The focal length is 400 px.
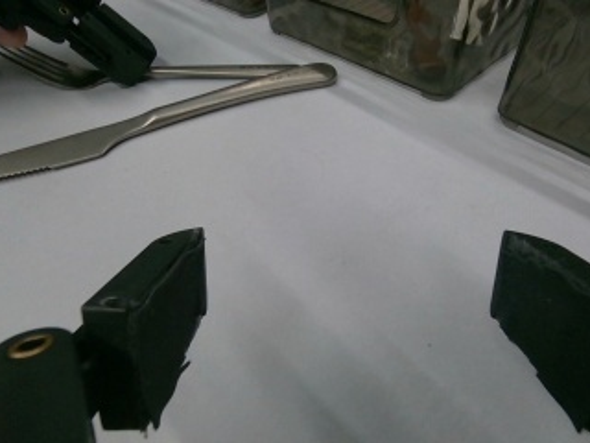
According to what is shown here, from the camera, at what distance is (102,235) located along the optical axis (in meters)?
0.178

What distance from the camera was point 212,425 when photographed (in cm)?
12.1

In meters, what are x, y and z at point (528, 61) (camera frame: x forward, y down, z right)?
(0.168, -0.069, 0.101)

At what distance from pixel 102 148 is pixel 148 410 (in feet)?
0.592

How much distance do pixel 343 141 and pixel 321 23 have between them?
94 mm

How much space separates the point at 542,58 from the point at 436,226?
0.085 meters

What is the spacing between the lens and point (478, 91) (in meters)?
0.216

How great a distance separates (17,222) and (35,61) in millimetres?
166

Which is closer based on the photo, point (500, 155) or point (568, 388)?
point (568, 388)

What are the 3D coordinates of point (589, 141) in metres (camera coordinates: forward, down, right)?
(0.167, -0.035, 0.127)

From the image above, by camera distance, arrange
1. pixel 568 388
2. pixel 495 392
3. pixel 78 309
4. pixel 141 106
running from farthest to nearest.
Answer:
pixel 141 106 > pixel 78 309 > pixel 495 392 > pixel 568 388

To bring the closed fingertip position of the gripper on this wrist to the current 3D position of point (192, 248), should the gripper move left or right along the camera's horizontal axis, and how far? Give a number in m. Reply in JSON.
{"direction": "left", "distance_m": 0.034}

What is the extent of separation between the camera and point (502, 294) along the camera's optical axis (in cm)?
9.4

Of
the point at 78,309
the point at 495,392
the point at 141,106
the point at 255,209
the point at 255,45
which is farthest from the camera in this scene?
the point at 255,45

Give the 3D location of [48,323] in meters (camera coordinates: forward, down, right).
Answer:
(0.150, 0.038, -0.090)

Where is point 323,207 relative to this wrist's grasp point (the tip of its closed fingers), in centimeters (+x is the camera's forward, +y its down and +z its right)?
(6.1, -1.3, 0.0)

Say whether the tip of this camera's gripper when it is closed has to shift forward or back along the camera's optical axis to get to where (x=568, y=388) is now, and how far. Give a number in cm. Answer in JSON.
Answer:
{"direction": "back", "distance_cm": 4.0}

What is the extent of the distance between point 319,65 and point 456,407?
193mm

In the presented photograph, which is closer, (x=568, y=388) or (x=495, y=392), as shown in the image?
(x=568, y=388)

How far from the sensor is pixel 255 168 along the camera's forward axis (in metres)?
0.194

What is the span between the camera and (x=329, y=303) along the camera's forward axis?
0.143 metres

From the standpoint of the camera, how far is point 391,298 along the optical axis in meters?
0.141

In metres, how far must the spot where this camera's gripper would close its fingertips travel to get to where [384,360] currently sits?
0.044

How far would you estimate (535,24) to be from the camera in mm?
159

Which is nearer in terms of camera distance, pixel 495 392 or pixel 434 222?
pixel 495 392

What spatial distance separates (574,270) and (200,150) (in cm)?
17.5

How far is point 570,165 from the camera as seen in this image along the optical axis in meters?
0.173
